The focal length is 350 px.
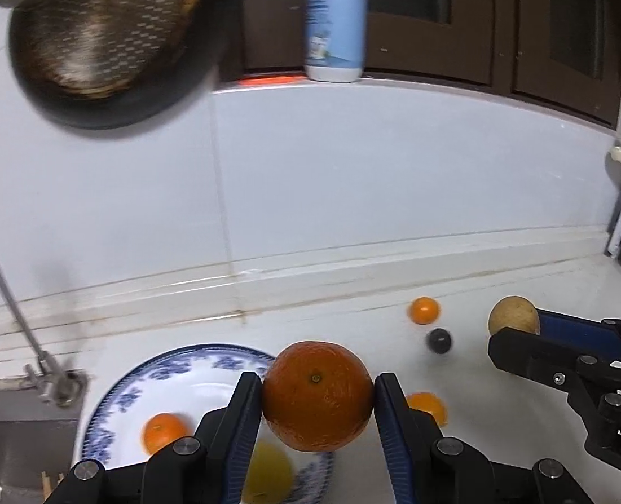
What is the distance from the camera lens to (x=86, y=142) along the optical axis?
27.3 centimetres

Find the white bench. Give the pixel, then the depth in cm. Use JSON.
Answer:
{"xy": [519, 418], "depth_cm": 25.1}

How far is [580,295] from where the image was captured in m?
0.415

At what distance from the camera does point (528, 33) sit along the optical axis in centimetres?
36.5

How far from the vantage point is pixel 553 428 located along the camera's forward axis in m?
0.234

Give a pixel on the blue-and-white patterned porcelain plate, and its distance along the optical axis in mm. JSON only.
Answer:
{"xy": [118, 407], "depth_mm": 261}

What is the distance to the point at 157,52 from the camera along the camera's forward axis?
0.222 meters

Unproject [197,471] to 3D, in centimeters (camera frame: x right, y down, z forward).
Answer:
(-2.7, 5.0, 6.6)

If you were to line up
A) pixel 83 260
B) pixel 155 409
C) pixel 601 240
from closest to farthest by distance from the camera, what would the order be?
1. pixel 155 409
2. pixel 83 260
3. pixel 601 240

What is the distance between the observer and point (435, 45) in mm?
367

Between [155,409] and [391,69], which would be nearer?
[155,409]

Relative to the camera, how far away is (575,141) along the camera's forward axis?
0.399m

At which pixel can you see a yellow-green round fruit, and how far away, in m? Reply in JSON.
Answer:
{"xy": [267, 477], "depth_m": 0.187}

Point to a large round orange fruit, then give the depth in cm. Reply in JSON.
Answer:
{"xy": [317, 396], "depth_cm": 10.0}

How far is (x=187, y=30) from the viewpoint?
22.0cm

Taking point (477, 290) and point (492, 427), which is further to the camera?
point (477, 290)

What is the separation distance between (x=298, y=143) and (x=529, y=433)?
0.354m

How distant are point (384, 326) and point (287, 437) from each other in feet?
0.943

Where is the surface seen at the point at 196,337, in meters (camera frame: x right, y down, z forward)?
(-0.128, 0.092, 0.361)

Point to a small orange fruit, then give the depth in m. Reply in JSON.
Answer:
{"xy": [163, 432], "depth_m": 0.221}

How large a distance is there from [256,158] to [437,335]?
0.252m

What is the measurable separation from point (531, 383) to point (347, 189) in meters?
0.286
